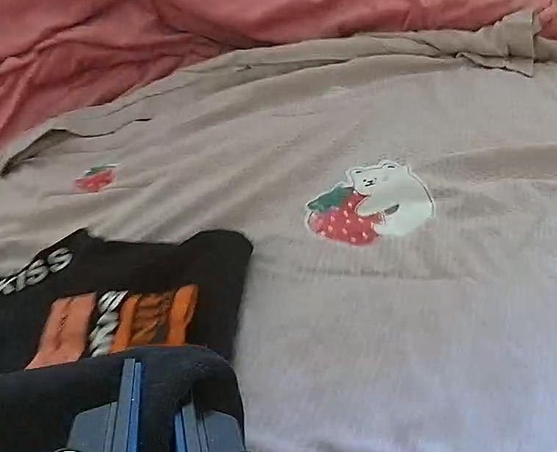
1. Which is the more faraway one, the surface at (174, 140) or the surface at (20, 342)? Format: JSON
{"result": "surface at (174, 140)"}
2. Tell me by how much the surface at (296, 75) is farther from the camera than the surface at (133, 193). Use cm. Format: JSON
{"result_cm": 7.6}
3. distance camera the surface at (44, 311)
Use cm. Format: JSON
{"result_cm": 31.6}
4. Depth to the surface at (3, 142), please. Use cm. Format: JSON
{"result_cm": 59.2}
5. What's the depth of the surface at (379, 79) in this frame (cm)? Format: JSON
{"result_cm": 49.5}
